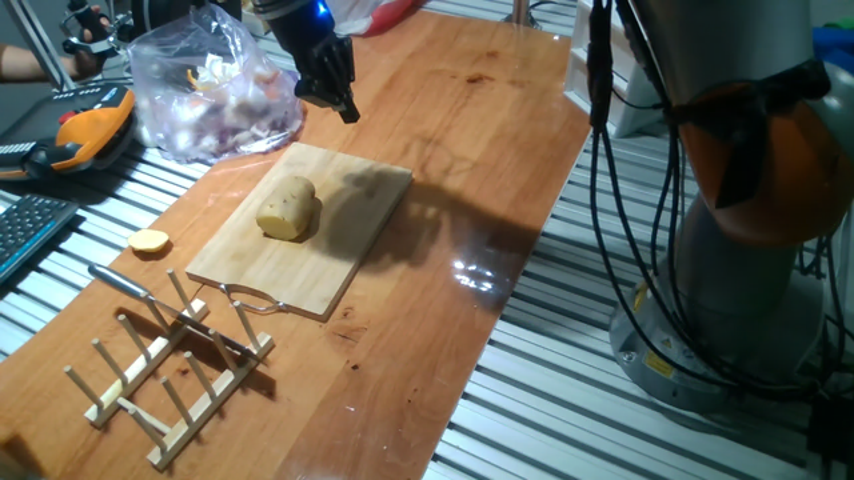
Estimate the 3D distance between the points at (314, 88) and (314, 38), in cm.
6.0
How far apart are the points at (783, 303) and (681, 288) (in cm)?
10.1
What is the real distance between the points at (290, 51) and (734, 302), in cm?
58.1
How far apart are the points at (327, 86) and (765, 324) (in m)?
0.58
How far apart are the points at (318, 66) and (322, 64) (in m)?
0.006
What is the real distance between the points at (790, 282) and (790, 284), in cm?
0.3
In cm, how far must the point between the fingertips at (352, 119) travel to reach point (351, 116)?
1.8
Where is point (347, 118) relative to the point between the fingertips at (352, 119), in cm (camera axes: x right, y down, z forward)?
-0.5, 0.2, -2.1
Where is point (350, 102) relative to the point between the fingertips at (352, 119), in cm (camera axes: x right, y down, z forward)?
-0.1, -2.0, -1.8
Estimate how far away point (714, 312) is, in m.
0.66
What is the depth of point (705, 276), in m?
0.66
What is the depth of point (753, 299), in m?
0.65
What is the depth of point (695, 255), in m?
0.67
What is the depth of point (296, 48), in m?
0.74
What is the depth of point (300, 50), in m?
0.74
